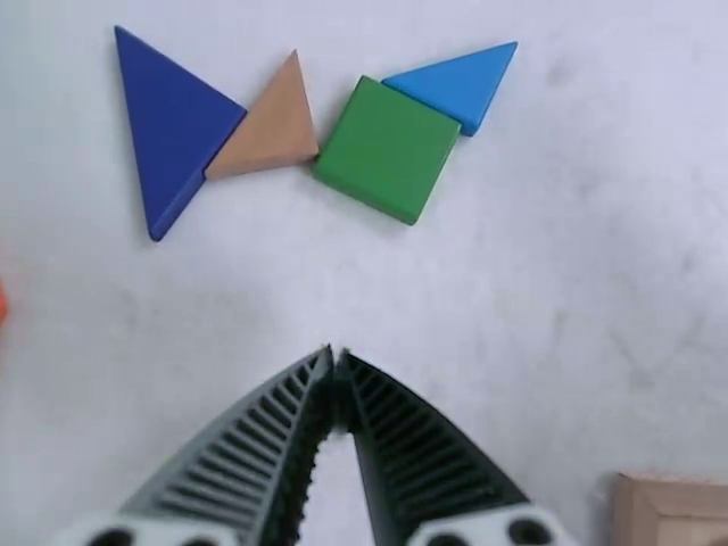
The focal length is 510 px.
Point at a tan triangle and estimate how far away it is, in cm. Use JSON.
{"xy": [271, 125], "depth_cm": 16.5}
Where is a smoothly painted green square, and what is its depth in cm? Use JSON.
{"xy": [388, 147], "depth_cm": 16.6}
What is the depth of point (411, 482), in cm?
8.8
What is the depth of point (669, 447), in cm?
16.5
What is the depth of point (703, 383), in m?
0.169
